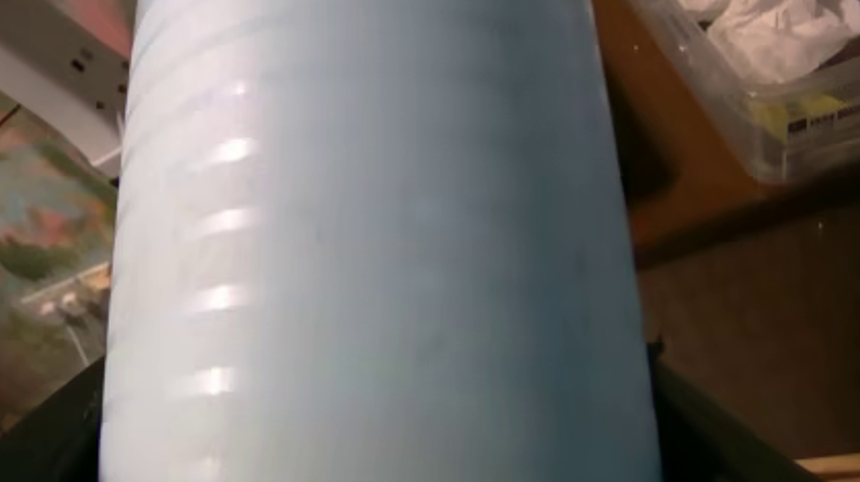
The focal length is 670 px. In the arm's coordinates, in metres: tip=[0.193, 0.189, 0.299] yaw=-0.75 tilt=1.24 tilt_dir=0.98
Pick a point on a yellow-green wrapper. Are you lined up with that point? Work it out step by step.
Yellow-green wrapper: at (789, 107)
Where the gripper would land, going straight down: (351, 393)
Gap right in the image ≈ 0.148 m
Gap up in the image ≈ 0.223 m
Image right, in the arm's axes = (cos(yaw), sin(yaw)) = (cos(-0.75), sin(-0.75)) = (0.732, -0.682)
Image up, in the arm's axes = (-sin(yaw), cos(yaw)) = (0.682, 0.732)
Move = gap right × image right + gap up × image up = 0.148 × (0.732, -0.682) + 0.223 × (0.682, 0.732) = (0.260, 0.062) m
New position = tip + move = (0.193, 0.189) + (0.260, 0.062) = (0.453, 0.251) m
Distance to move = √(0.260² + 0.062²) = 0.267 m
Lined up (within 0.02 m)? 0.267 ≥ 0.02, so no
